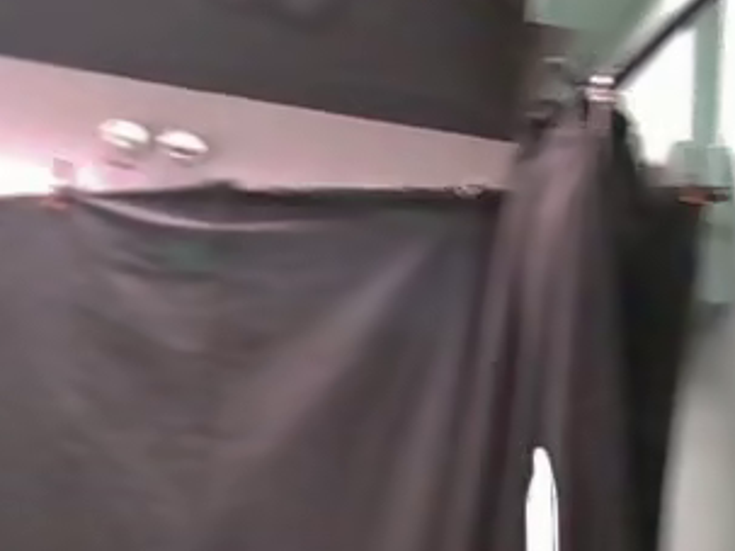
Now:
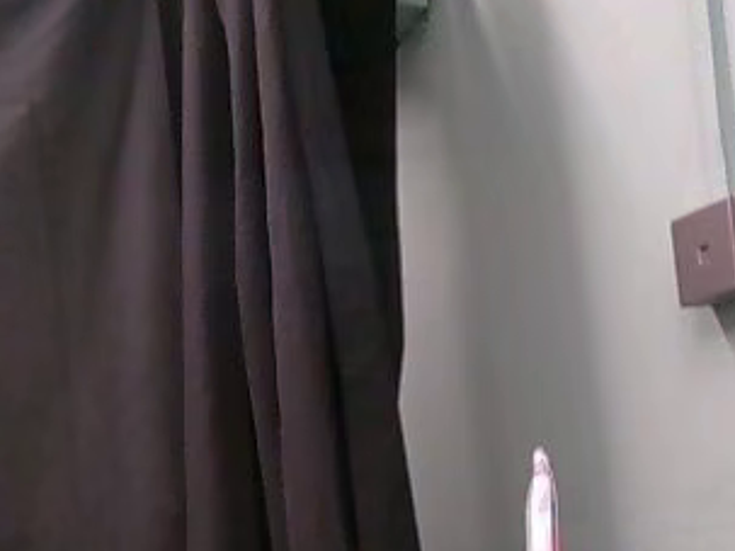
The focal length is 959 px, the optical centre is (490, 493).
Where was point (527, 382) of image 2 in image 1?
out of view
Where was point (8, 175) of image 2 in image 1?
[309, 430]
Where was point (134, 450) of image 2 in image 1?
out of view
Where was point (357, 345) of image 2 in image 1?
out of view
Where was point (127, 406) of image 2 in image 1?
out of view
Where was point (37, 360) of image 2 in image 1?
out of view
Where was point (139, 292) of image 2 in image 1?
out of view
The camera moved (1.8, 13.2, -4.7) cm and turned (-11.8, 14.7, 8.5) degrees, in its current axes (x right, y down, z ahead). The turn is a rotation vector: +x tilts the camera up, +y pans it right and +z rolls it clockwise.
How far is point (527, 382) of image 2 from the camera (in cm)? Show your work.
In image 1: out of view, so can't triangulate
Depth by eye ≈ 128.7 cm
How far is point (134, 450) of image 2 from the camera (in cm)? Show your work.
In image 1: out of view, so can't triangulate
Depth by eye ≈ 129.3 cm
